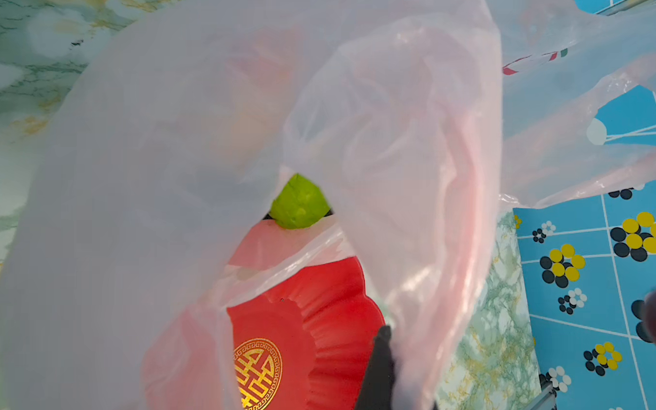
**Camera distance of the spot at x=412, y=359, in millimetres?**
The depth is 82 millimetres.

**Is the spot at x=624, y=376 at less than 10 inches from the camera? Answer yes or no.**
No.

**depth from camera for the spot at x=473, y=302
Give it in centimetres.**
Somewhere near 7.5 centimetres.

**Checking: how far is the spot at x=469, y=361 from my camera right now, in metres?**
The spot at x=469, y=361 sits about 0.557 metres away.

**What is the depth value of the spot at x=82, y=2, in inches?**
Depth: 11.8 inches.

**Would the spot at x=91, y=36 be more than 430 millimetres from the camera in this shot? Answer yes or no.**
No.

